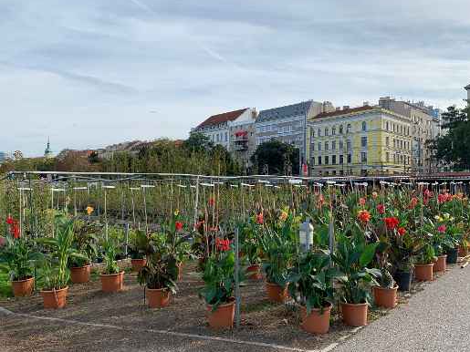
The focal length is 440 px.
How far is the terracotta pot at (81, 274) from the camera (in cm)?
668.0
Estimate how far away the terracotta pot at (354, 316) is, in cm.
456.6
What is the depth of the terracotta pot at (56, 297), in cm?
544.5
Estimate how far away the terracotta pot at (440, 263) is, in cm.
750.0
